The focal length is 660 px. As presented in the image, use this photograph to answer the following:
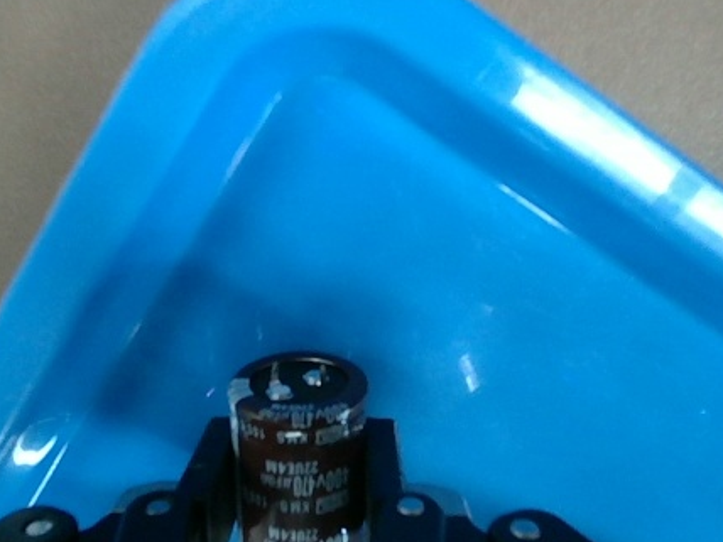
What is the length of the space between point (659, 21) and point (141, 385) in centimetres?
14.6

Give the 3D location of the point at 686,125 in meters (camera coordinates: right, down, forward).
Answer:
(0.073, -0.033, 0.146)

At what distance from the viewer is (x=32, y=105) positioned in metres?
0.14

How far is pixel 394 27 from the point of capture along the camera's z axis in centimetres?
11.0

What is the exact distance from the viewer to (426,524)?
116 millimetres

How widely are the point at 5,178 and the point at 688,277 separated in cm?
15.4

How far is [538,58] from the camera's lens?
0.370 feet

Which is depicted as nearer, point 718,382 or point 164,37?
point 164,37

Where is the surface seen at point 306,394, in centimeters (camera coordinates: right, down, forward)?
(-1.2, 2.5, 13.8)

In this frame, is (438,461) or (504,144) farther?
(438,461)

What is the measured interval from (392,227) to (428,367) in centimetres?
3.7

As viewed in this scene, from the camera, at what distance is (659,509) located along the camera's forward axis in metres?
0.18

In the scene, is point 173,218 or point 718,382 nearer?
point 173,218

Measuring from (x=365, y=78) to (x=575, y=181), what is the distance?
0.05 m

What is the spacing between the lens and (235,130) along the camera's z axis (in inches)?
5.40

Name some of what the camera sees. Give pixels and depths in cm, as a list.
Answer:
- electrolytic capacitor (298, 468): 13.3 cm
- tray floor (556, 328): 16.0 cm

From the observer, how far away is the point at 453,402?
16.7 cm

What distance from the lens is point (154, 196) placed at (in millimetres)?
121
